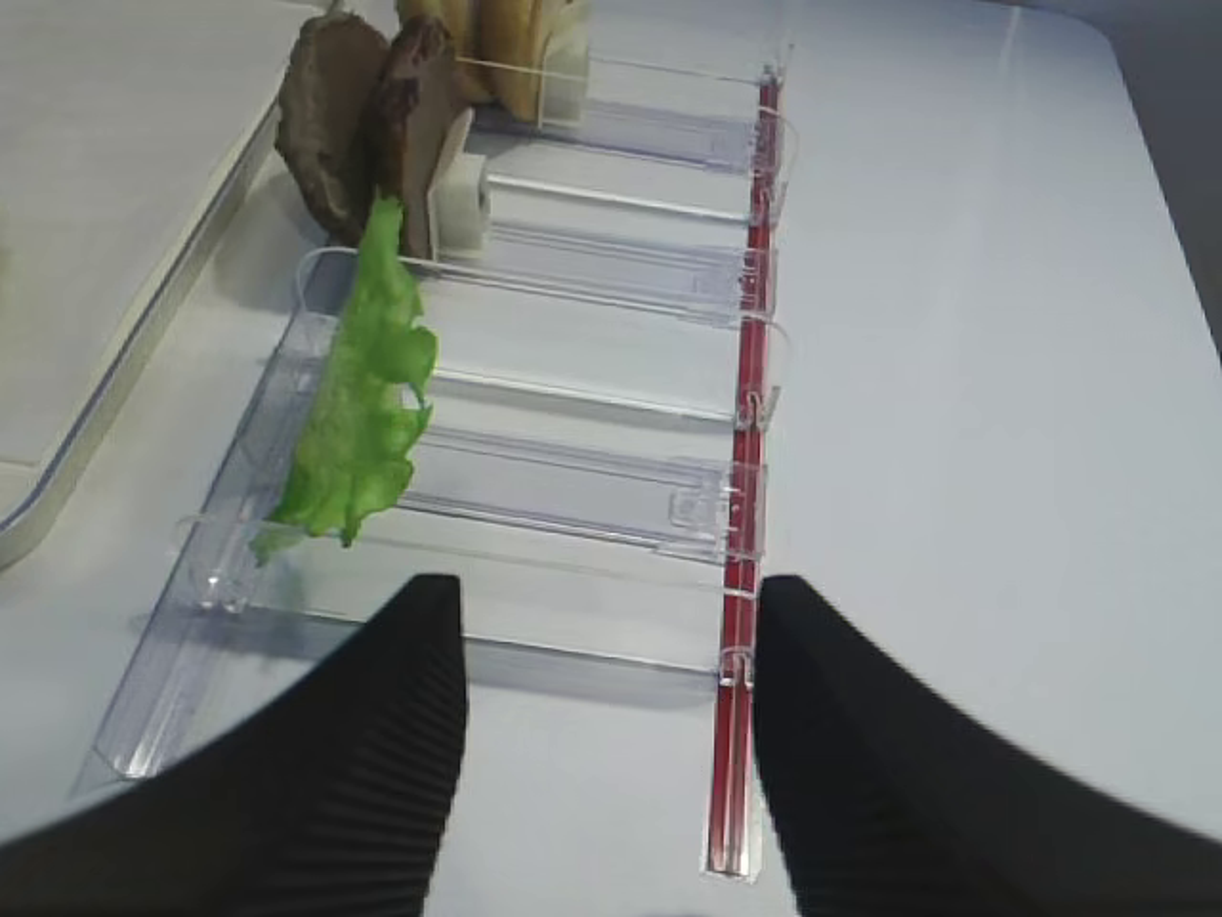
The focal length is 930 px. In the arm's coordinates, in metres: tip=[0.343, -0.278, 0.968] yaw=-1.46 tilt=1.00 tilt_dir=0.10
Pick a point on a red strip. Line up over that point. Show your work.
Red strip: pixel (743, 478)
Going straight down, the gripper lands at: (593, 880)
Error right in the picture ~ 0.054 m
Error up in the picture ~ 0.137 m
Picture right, in the arm's axes = (cos(yaw), sin(yaw)) = (cos(-1.46), sin(-1.46)) = (0.111, -0.994)
Picture up, in the arm's axes = (-sin(yaw), cos(yaw)) = (0.994, 0.111)
Move = error right * picture right + error up * picture up = 0.054 * (0.111, -0.994) + 0.137 * (0.994, 0.111) = (0.142, -0.038) m
Goal = tip + move = (0.343, -0.278) + (0.142, -0.038) = (0.485, -0.316) m
Distance to move = sqrt(0.142**2 + (-0.038)**2) = 0.147 m
Lined up before moving (within 0.02 m)? 0.147 >= 0.02, so no
